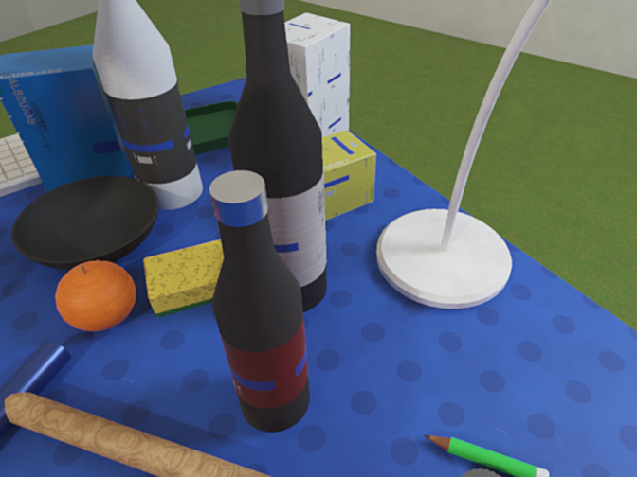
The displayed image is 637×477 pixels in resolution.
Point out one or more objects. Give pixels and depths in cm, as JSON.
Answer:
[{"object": "box", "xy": [62, 114], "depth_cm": 56.3}, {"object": "hammer", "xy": [71, 429], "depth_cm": 39.6}, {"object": "bottle", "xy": [282, 148], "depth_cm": 37.2}]

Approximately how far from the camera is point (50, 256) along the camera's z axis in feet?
1.84

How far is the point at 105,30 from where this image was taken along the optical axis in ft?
1.63

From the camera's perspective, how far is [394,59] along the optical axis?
2.46 metres

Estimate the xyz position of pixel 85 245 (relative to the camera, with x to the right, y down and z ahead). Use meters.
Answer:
(-0.264, 0.008, 0.582)

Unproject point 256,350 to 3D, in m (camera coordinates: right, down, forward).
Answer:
(-0.041, 0.075, 0.331)

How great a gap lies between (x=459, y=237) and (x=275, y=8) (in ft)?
1.08

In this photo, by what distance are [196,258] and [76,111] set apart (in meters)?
0.22

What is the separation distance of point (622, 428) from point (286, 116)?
14.87 inches

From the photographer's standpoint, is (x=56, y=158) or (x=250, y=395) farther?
(x=56, y=158)

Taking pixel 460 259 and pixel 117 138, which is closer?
pixel 460 259

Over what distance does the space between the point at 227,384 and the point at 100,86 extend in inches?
14.26

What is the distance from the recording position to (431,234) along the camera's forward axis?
21.88 inches

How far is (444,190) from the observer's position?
1642 mm

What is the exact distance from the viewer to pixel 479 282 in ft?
1.64

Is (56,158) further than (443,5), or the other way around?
(443,5)

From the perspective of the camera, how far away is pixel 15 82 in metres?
0.53

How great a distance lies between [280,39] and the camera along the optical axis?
13.40 inches
